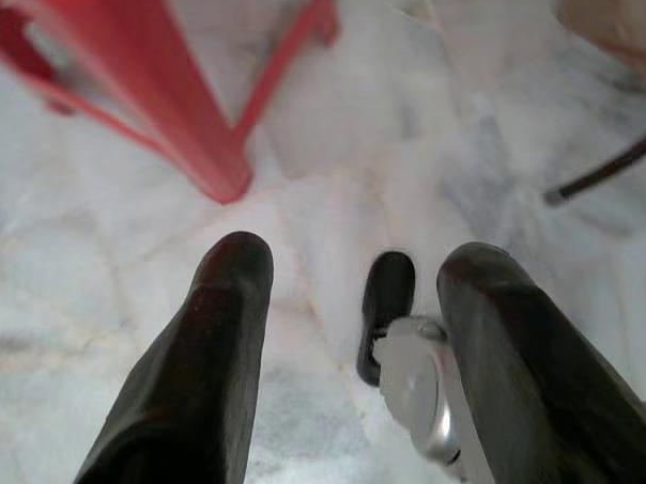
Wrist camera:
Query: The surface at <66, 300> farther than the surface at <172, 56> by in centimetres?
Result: 30.0 centimetres
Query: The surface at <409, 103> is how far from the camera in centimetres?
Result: 66.7 centimetres
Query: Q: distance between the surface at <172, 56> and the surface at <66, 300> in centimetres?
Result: 46.2 centimetres
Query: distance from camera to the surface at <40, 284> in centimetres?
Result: 64.5 centimetres
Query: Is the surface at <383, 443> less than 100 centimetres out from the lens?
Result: yes
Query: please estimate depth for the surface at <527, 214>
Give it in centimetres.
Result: 66.3 centimetres
